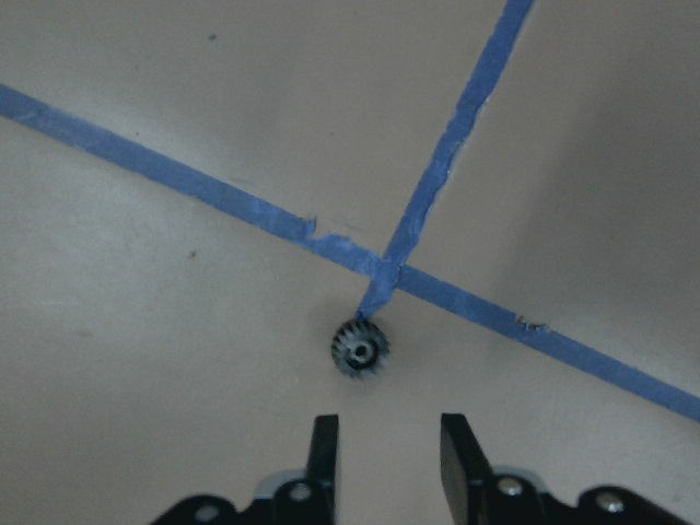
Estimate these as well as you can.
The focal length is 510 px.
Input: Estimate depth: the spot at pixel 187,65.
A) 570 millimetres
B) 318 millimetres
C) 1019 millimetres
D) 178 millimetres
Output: D
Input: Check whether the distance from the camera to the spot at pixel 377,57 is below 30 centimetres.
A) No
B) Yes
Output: B
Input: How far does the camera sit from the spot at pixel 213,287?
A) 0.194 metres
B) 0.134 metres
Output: A
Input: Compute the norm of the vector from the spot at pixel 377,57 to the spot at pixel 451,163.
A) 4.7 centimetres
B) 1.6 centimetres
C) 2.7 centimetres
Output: A
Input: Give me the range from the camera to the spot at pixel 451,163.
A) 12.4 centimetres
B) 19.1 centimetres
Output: B
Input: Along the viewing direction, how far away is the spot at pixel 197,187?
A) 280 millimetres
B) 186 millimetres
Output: B
